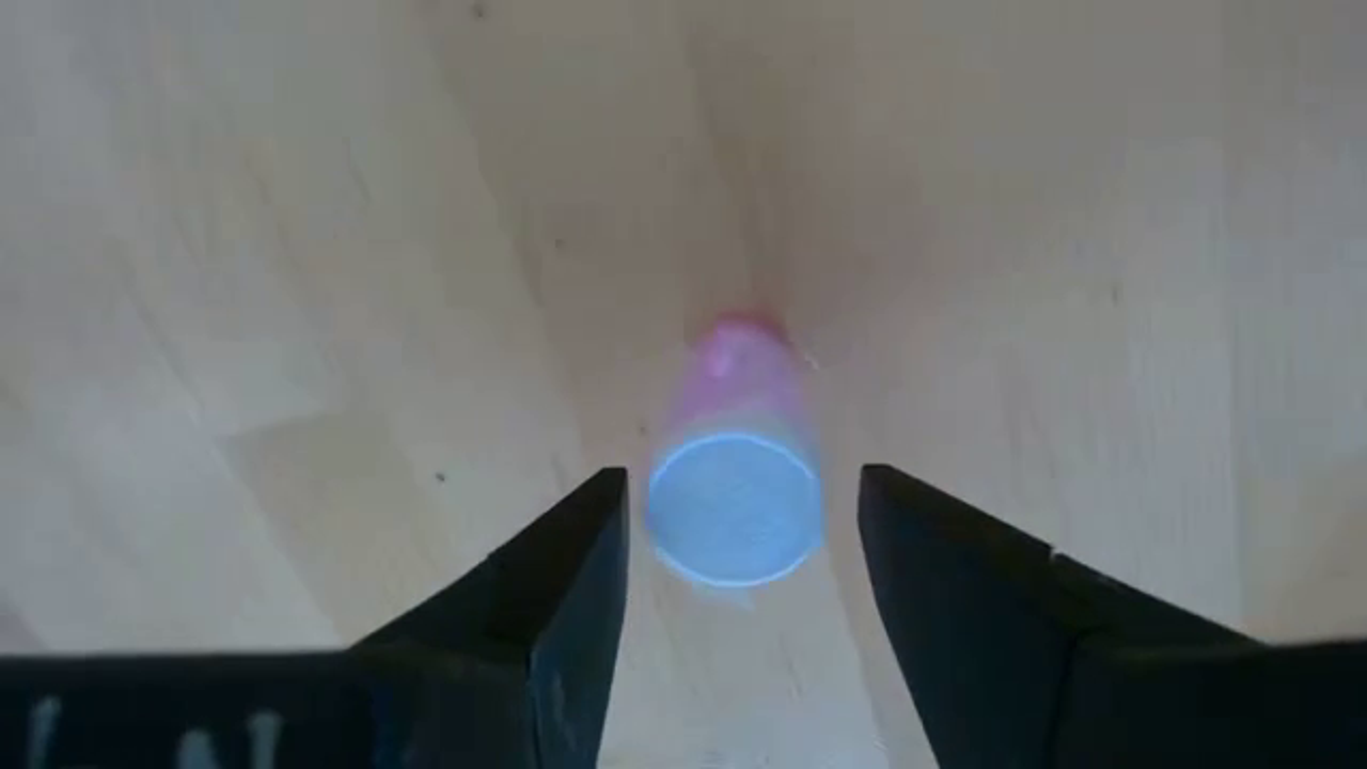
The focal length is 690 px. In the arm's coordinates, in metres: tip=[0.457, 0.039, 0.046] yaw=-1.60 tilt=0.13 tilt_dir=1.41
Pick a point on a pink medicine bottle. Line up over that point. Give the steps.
Pink medicine bottle: pixel (731, 481)
Where the gripper would land: (750, 494)
Offset right in the image ≈ -0.002 m
Offset up in the image ≈ 0.004 m
Image right, in the arm's axes = (cos(yaw), sin(yaw)) = (cos(-1.60), sin(-1.60)) = (-0.029, -1.000)
Image up, in the arm's axes = (-sin(yaw), cos(yaw)) = (1.000, -0.029)
Move = offset right × image right + offset up × image up = -0.002 × (-0.029, -1.000) + 0.004 × (1.000, -0.029) = (0.004, 0.002) m
New position = tip + move = (0.457, 0.039) + (0.004, 0.002) = (0.461, 0.041) m
Length of the move = √(0.004² + 0.002²) = 0.004 m
Already lined up (within 0.02 m)? 0.004 < 0.02, so yes
